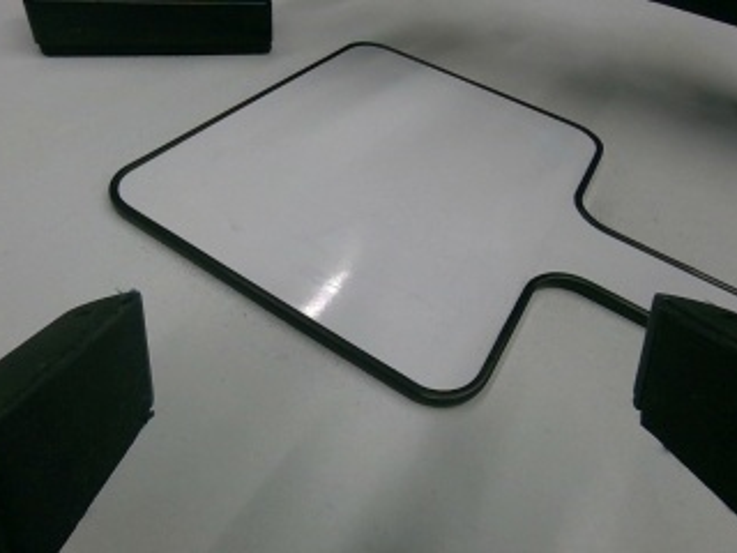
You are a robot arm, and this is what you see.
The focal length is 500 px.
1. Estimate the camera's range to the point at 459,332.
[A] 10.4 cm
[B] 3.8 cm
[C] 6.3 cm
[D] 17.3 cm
D
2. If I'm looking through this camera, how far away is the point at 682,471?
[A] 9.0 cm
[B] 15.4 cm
B
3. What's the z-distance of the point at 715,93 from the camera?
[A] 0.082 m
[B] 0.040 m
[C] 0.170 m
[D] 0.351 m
D
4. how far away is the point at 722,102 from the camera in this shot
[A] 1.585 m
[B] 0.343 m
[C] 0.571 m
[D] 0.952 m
B
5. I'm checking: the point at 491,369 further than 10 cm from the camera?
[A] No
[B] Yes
B
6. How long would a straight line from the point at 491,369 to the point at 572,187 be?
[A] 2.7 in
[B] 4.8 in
B
